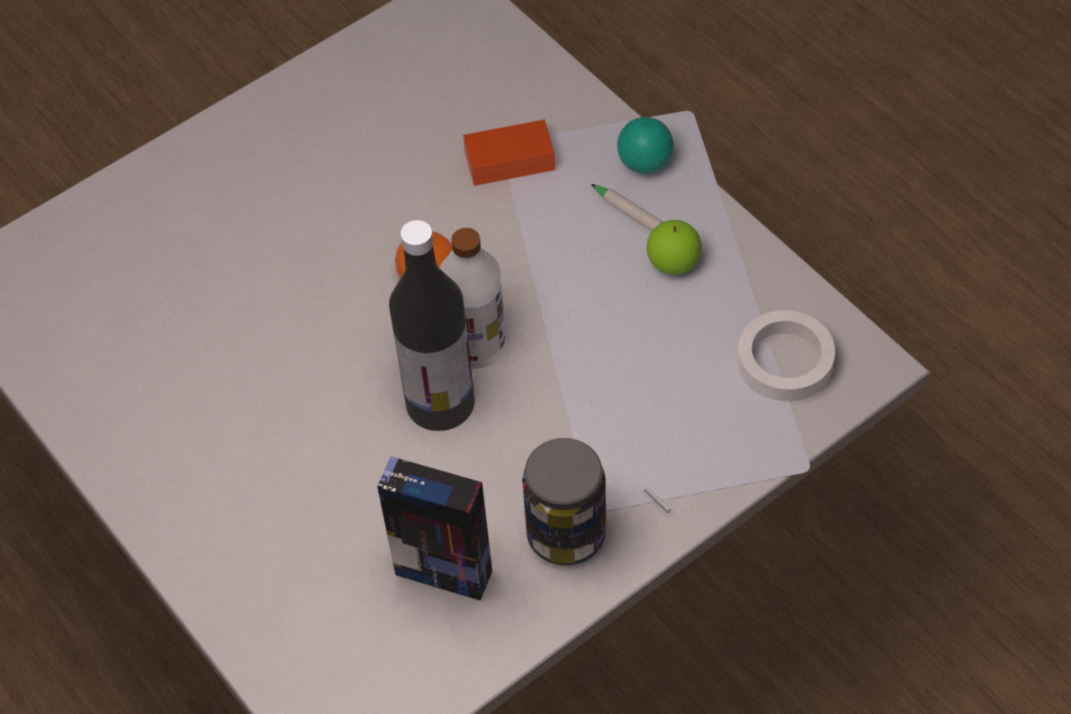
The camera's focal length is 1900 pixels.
Measured from the camera, the bottle at (478, 296) is 2.00 m away.
Measured point to point, the box at (509, 152) and the spot at pixel (1053, 583) are 0.99 m apart.
A string stretched from the bottle at (478, 296) to the ball at (645, 145) would measure 0.33 m.
The spot at pixel (187, 543) has a depth from the camera of 2.00 m.
The camera sees the spot at pixel (1053, 583) at a depth of 2.60 m.
